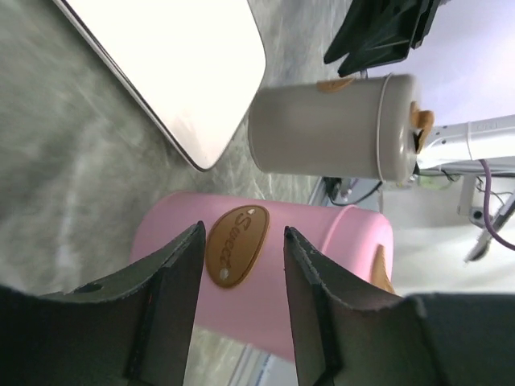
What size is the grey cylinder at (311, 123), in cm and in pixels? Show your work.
True size ≈ 17.0 cm
Edges: (248, 120), (416, 129)
Size in the image = √((416 − 248)² + (129 − 120)²) = 168 px
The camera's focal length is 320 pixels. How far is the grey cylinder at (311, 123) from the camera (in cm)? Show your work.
Distance from the camera = focal length × true size / size in the image = 320 × 17.0 / 168 = 32.4 cm
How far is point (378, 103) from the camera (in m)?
0.279
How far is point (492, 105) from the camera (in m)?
0.754
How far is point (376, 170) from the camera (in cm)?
30.1
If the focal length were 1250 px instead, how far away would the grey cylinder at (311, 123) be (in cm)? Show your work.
Distance from the camera = focal length × true size / size in the image = 1250 × 17.0 / 168 = 126.5 cm
